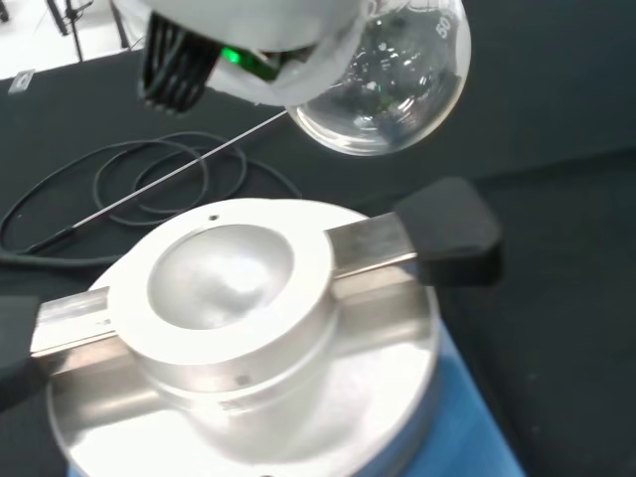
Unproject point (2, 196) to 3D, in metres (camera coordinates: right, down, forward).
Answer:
(-0.263, -0.036, 0.507)

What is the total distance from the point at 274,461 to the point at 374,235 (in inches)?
3.25

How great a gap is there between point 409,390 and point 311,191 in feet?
0.854

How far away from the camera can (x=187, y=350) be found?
18.6 centimetres

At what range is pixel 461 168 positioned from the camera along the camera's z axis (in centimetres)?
42.9

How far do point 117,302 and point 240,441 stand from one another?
6.2 centimetres

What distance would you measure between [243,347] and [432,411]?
0.251ft

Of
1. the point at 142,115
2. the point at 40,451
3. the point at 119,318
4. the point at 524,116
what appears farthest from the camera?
the point at 142,115

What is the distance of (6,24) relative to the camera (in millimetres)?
2631

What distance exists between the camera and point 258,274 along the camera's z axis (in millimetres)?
214

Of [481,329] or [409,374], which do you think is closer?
[409,374]

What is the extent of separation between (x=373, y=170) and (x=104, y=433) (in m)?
0.290

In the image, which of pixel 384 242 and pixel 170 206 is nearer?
pixel 384 242

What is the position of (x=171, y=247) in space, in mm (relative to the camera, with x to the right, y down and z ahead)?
(-55, 3, 224)

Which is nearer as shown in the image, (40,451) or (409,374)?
(409,374)

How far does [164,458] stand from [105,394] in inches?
1.42

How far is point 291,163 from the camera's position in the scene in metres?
0.467

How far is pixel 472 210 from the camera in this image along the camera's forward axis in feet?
0.695

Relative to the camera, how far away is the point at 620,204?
14.98 inches

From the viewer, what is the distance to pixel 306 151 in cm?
47.4

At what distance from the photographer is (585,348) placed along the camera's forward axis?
0.308m

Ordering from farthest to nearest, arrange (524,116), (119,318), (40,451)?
(524,116), (40,451), (119,318)

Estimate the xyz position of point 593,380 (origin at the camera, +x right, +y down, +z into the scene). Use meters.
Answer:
(0.131, 0.068, 0.295)
